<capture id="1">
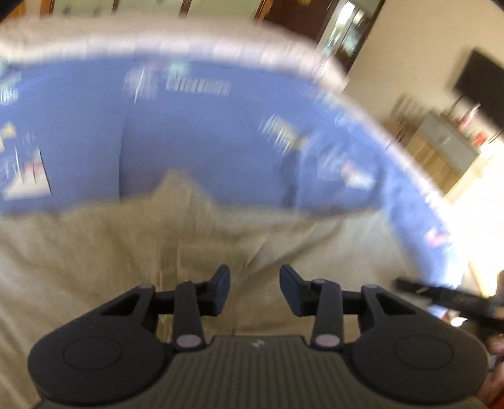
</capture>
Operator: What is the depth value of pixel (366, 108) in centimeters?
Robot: 181.3 cm
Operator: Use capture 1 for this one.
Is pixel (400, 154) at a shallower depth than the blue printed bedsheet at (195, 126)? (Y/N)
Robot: N
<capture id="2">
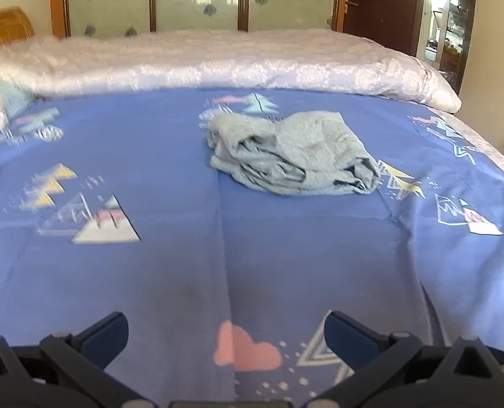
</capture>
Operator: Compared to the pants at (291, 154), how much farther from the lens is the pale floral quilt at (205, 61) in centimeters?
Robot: 47.9 cm
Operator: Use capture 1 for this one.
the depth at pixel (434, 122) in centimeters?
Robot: 92.3 cm
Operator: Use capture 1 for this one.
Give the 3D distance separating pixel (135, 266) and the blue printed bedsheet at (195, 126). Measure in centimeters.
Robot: 28.6 cm
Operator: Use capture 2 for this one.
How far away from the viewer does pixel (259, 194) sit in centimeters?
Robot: 43.5 cm
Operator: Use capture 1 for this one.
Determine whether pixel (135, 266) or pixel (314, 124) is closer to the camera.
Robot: Pixel (135, 266)
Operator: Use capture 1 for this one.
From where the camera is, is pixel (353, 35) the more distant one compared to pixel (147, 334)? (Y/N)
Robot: Y
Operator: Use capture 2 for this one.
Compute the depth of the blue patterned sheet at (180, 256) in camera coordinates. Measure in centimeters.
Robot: 32.9 cm
